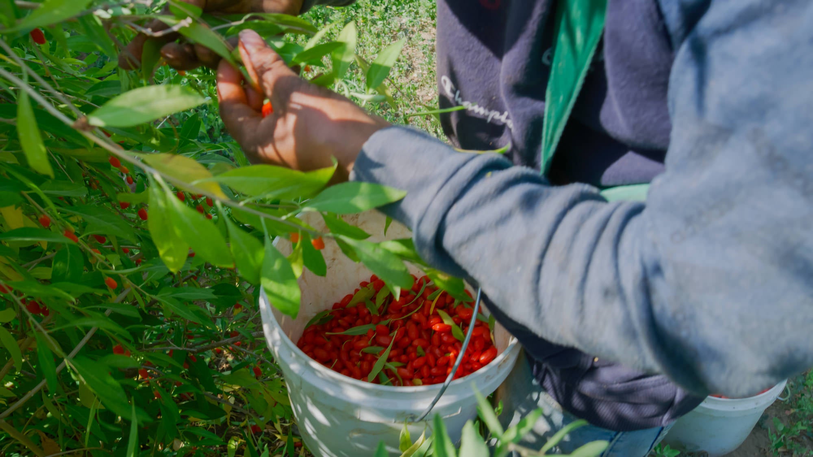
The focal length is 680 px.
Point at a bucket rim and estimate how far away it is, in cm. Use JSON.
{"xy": [363, 384], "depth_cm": 72.0}
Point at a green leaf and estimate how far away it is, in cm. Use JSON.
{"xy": [274, 180], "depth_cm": 43.3}
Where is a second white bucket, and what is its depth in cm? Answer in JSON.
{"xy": [720, 423], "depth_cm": 106.4}
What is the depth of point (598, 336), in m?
0.448
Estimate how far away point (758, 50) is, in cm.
39.1
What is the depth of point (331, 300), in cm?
108.3
